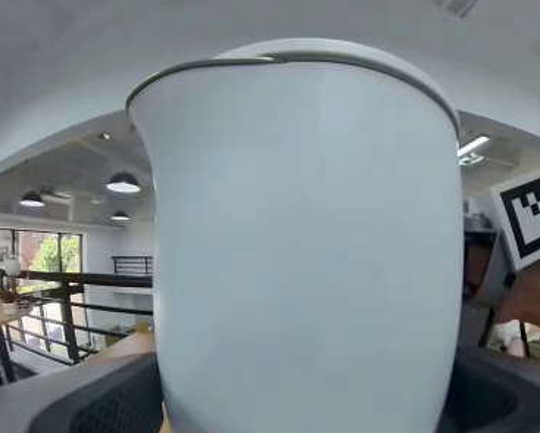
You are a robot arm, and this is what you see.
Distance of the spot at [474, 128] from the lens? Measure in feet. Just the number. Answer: 4.4
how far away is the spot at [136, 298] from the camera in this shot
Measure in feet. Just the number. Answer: 24.0
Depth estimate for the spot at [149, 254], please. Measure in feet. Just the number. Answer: 23.8
